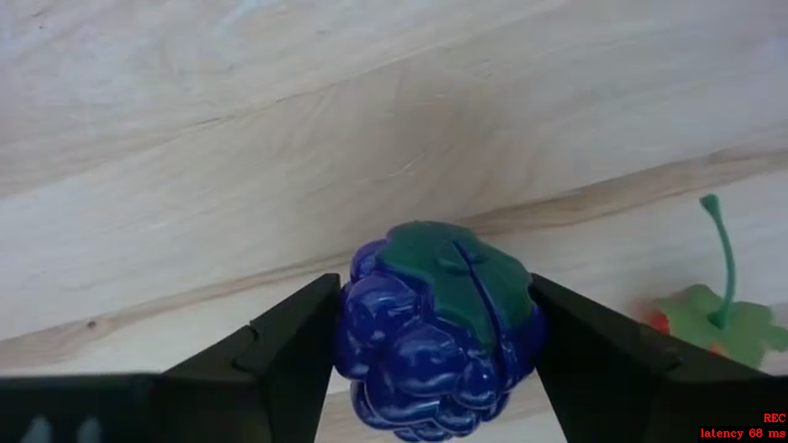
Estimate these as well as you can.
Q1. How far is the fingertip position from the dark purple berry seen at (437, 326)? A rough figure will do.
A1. Around 33 mm

